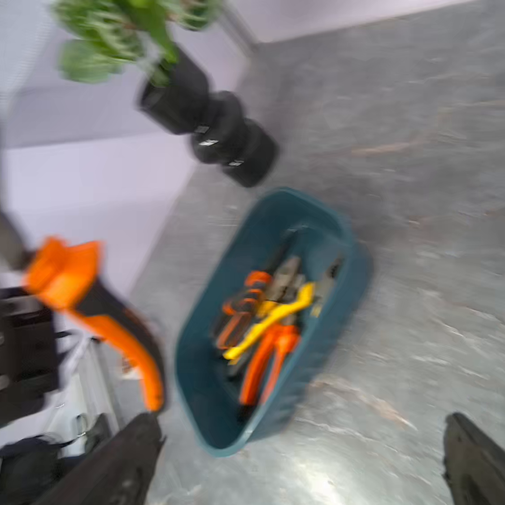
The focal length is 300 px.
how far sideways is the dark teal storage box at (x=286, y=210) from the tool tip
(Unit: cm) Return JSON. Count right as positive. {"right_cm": -1.4}
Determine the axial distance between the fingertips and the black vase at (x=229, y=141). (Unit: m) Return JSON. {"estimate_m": 0.378}
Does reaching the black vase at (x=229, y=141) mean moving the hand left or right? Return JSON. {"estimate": "left"}
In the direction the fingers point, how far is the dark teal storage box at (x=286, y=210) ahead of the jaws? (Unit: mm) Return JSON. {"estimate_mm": 285}
